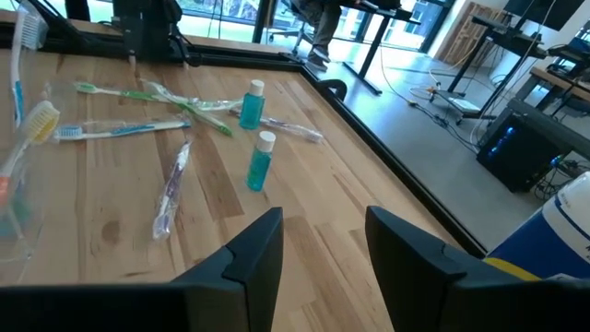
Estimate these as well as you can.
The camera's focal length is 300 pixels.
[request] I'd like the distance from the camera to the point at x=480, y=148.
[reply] Somewhere near 2.859 meters.
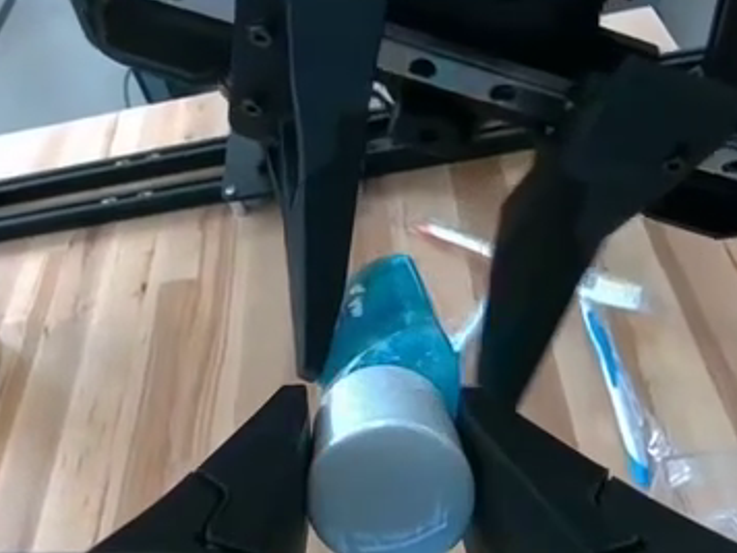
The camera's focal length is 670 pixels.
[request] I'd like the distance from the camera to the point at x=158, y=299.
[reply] Somewhere near 0.557 meters.
